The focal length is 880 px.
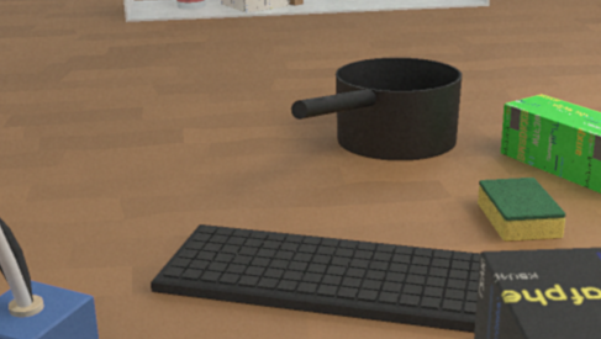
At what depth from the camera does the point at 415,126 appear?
1.128m

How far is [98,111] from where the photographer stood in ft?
4.467

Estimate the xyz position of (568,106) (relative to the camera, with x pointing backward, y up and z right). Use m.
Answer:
(-1.122, 0.080, 0.341)

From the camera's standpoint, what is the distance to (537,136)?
3.616ft

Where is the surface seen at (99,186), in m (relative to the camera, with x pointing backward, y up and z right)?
(-1.083, -0.021, -0.250)

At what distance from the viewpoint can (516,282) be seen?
0.860 feet

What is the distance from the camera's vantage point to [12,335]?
677mm

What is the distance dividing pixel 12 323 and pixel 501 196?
1.743 ft

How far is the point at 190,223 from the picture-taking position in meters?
0.980

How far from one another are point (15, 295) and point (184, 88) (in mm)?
807

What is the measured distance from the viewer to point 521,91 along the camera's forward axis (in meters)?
1.418

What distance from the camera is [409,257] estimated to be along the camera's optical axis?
86.3 centimetres
